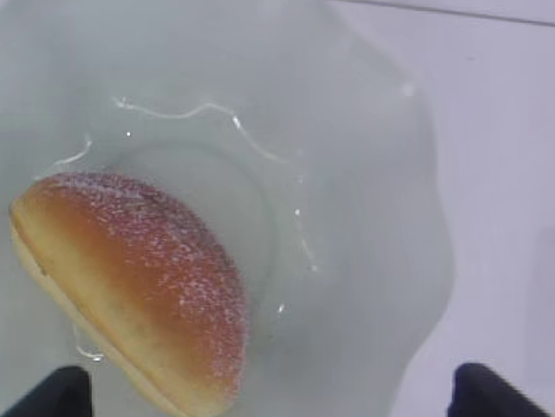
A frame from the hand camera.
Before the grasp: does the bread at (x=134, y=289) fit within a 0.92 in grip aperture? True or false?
false
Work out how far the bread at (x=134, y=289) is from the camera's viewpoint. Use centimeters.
24.5 cm
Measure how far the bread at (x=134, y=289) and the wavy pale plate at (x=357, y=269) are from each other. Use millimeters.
105 mm
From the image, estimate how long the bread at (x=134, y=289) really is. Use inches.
4.0 in
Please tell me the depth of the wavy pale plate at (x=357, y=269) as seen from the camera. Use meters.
0.303 m
